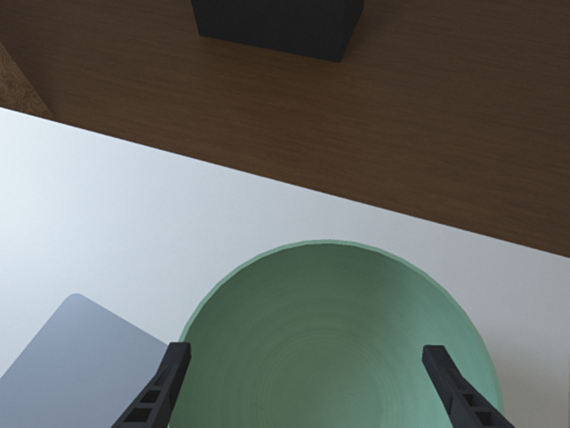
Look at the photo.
Query: Tell me the distance from the camera to the spot at pixel (406, 115). Measure in cm.
Result: Approx. 141.6 centimetres
Query: What's the z-distance of the bowl at (325, 343) from the camera, in cm?
Result: Approx. 30.6 centimetres
Query: what depth is the spot at pixel (141, 333) at
Measure in cm.
Result: Approx. 32.1 centimetres
Query: Give me the range from the camera to the spot at pixel (180, 63). Measure in cm.
Result: Approx. 160.4 centimetres
Query: Does the spot at pixel (509, 301) lie beyond 20 centimetres of the camera?
Result: Yes
